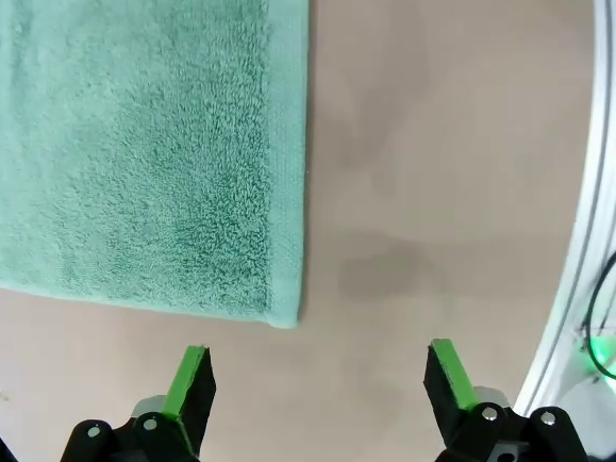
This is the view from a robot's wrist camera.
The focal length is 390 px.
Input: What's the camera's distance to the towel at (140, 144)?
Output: About 0.180 m.
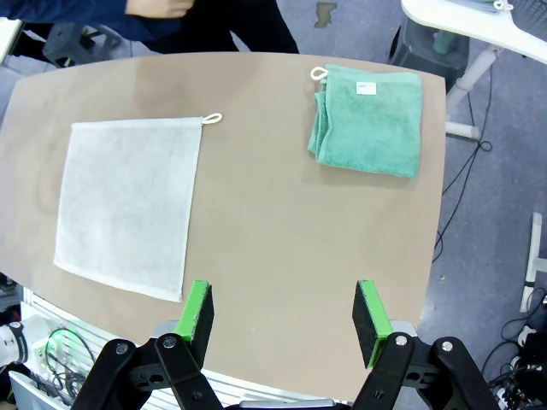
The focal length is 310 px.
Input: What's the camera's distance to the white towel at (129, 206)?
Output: About 0.561 m.
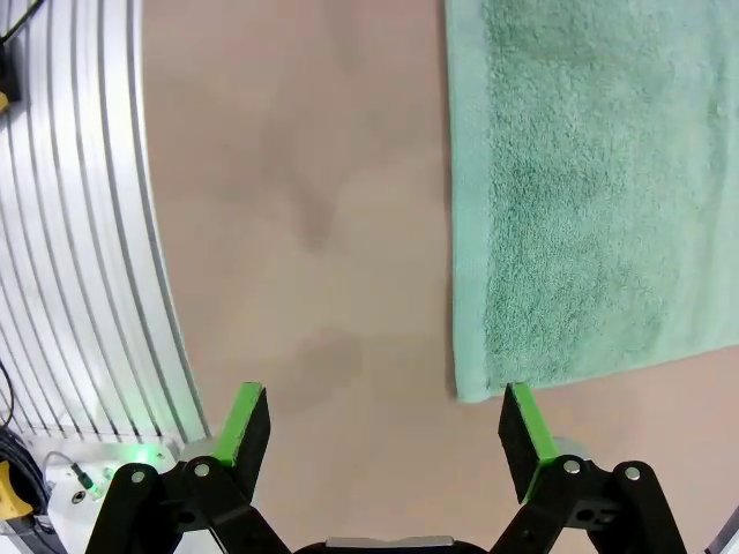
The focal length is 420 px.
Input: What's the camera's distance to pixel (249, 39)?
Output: About 0.153 m.
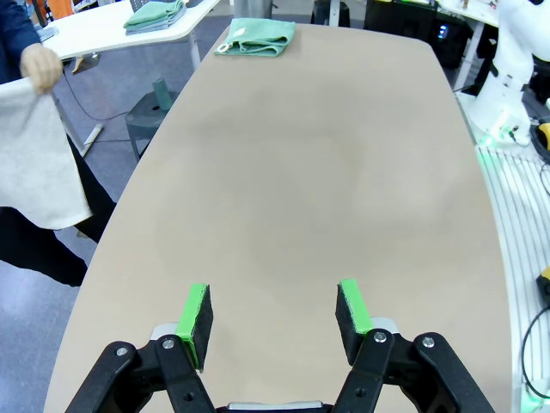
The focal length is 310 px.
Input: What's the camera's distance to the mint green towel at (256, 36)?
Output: About 0.685 m.
